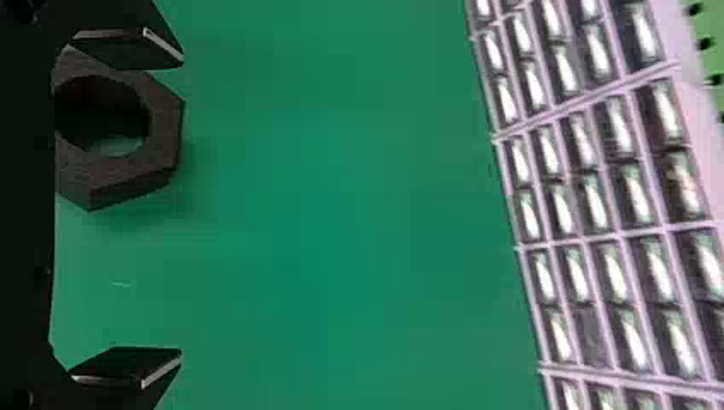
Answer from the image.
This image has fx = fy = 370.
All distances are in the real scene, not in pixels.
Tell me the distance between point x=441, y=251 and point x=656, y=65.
303 millimeters
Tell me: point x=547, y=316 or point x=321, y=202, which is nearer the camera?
point x=321, y=202
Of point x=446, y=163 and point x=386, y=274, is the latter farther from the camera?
nope
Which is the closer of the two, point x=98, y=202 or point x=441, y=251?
point x=98, y=202
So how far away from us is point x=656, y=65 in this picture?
387 millimeters
